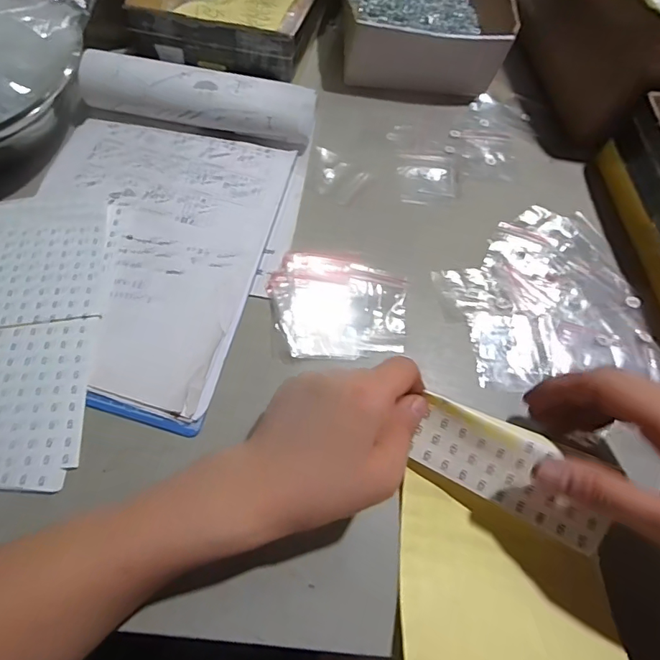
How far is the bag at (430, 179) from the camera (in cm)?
43.6
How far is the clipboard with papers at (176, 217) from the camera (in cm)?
36.7
